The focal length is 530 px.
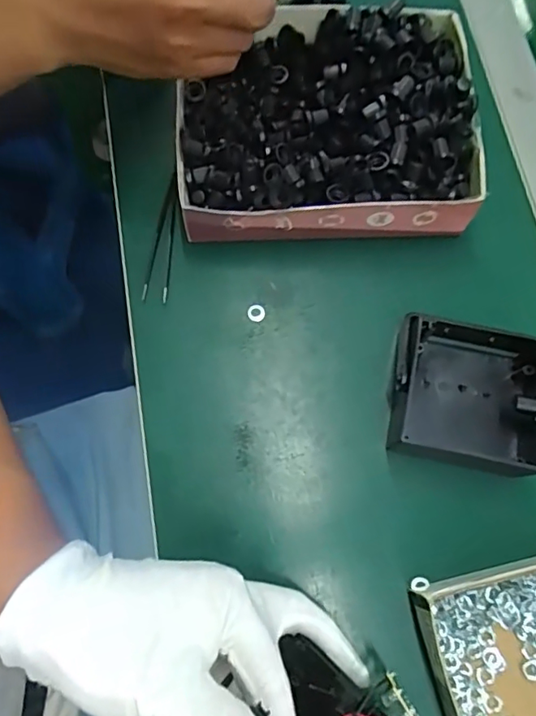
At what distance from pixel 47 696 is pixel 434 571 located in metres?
0.257

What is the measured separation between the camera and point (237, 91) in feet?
1.370

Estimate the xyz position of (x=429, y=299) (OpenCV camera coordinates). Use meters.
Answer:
(0.112, -0.040, 0.377)

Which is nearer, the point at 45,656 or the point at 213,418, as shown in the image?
the point at 45,656

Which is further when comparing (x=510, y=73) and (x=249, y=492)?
(x=510, y=73)

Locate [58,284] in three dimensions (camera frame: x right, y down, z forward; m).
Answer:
(-0.434, -0.151, 1.097)

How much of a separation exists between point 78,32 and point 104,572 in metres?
0.278

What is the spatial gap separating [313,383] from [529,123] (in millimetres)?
262

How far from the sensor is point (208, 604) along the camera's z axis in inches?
9.15

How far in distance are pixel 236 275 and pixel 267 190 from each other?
0.061 meters

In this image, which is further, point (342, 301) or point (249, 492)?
point (342, 301)

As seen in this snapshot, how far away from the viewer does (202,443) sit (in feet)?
1.127

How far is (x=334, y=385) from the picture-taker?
358mm

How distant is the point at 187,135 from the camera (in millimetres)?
364

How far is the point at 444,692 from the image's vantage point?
0.286 metres

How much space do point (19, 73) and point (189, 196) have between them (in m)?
0.120

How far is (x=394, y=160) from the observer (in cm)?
34.9

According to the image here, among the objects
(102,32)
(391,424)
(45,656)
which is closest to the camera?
(45,656)

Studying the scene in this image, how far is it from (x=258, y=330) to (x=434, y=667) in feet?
0.746

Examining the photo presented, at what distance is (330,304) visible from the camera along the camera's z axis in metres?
0.373

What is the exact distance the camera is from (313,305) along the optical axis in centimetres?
37.3

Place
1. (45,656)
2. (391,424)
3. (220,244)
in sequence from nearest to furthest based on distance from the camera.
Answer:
(45,656) < (391,424) < (220,244)

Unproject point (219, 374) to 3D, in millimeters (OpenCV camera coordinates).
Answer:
(-33, 11, 359)
